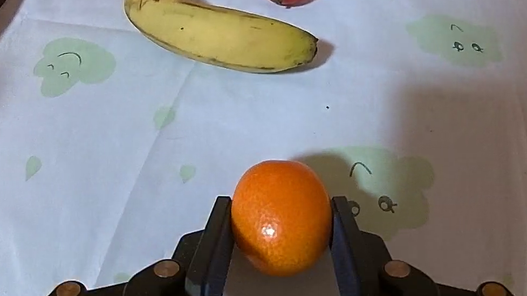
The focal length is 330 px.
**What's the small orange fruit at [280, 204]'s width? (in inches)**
roughly 1.3in

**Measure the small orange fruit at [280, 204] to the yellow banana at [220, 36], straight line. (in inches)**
Somewhere around 3.3in.

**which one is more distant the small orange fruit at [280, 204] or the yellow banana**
It would be the yellow banana.

